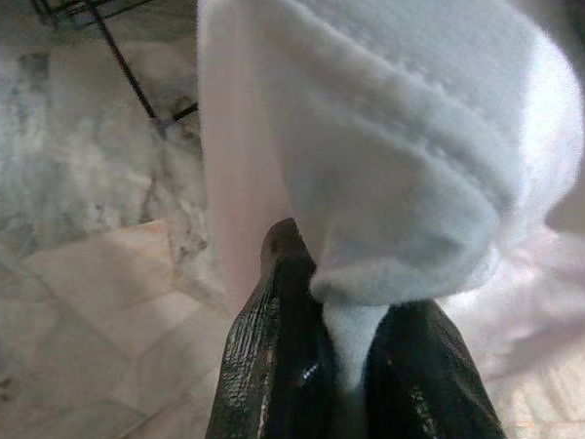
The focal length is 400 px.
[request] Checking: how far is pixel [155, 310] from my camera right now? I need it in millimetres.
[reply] 860
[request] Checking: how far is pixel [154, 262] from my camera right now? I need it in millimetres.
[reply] 910
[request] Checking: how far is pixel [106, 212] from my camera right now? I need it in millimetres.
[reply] 988
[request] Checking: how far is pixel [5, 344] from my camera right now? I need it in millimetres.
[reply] 845
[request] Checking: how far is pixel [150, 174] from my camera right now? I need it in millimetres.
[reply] 1053
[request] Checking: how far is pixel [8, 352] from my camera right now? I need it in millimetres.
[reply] 840
